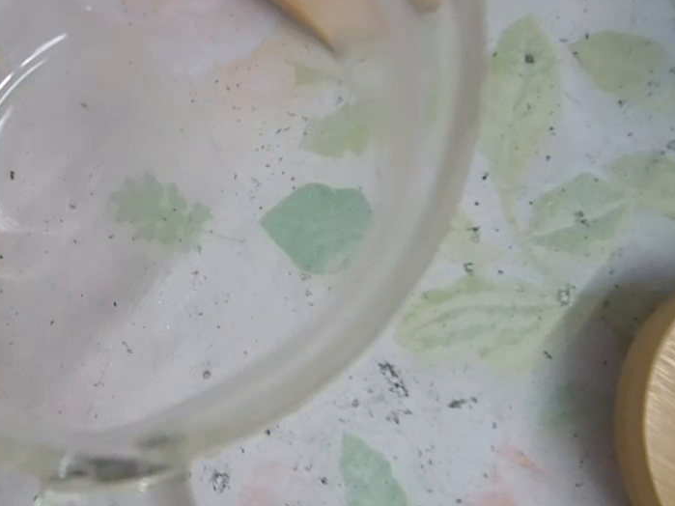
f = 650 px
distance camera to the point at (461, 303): 0.24m.
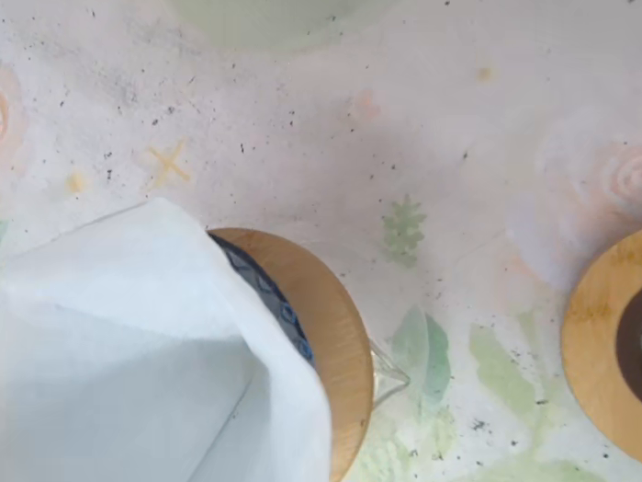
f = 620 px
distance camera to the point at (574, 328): 0.28m.
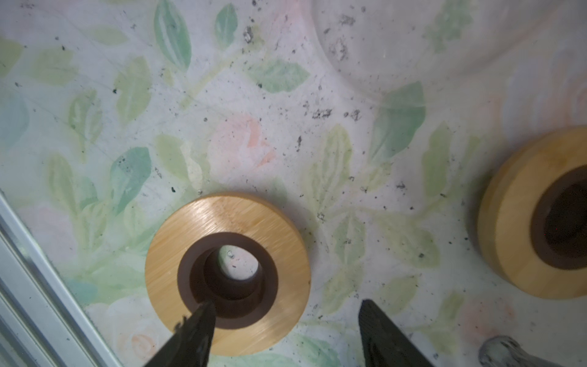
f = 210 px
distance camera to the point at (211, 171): 0.14m.
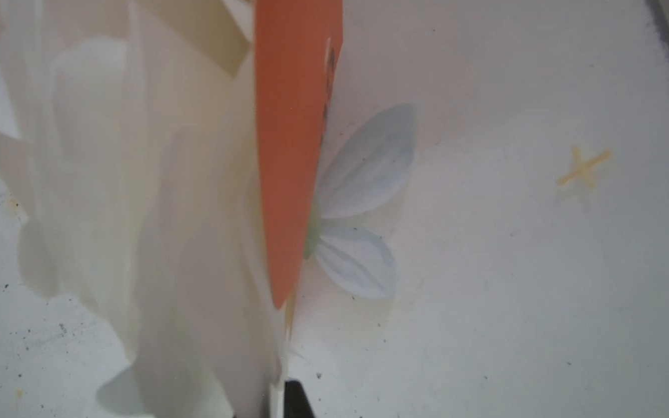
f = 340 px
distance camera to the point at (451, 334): 0.17m.
